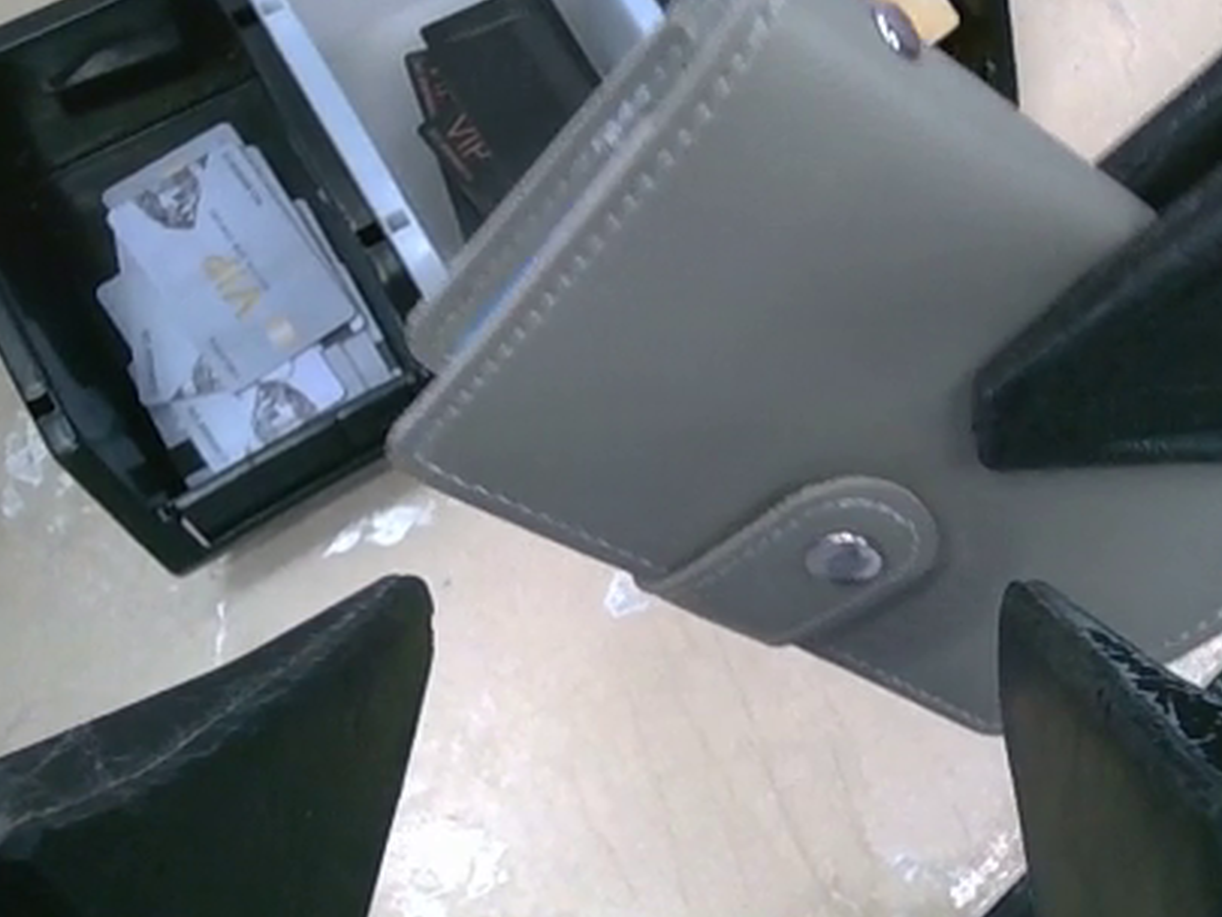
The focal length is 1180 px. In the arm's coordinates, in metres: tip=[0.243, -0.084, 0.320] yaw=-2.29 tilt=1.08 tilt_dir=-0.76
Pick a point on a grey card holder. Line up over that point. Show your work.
Grey card holder: pixel (710, 339)
Going straight down, the gripper lands at: (715, 610)
Error right in the picture: about -0.003 m
Error up in the picture: about 0.026 m
Picture right, in the arm's axes = (cos(yaw), sin(yaw)) = (cos(-2.29), sin(-2.29)) = (-0.659, -0.752)
Picture up, in the arm's axes = (-sin(yaw), cos(yaw)) = (0.752, -0.659)
Move = error right * picture right + error up * picture up = -0.003 * (-0.659, -0.752) + 0.026 * (0.752, -0.659) = (0.022, -0.015) m
New position = tip + move = (0.243, -0.084) + (0.022, -0.015) = (0.265, -0.099) m
Distance to move = sqrt(0.022^2 + (-0.015)^2) = 0.027 m
Already lined up (within 0.02 m)? 0.027 >= 0.02, so no
